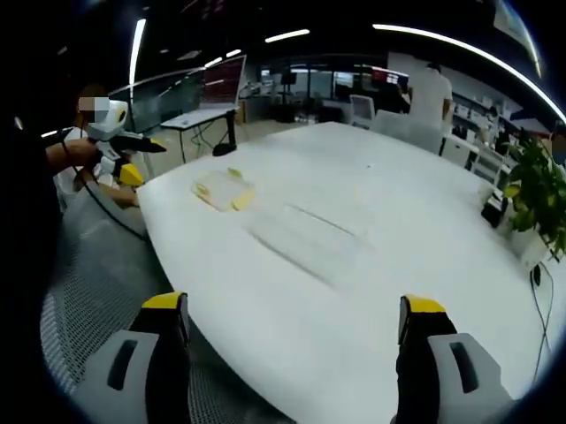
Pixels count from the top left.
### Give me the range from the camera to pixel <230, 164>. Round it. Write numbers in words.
fifty-five centimetres

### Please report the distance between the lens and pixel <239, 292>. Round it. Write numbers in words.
twenty-three centimetres

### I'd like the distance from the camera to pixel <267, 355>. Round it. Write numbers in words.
sixteen centimetres

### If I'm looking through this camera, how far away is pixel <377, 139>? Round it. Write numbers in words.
eighty-five centimetres

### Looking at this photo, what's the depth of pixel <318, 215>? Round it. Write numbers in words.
thirty-five centimetres

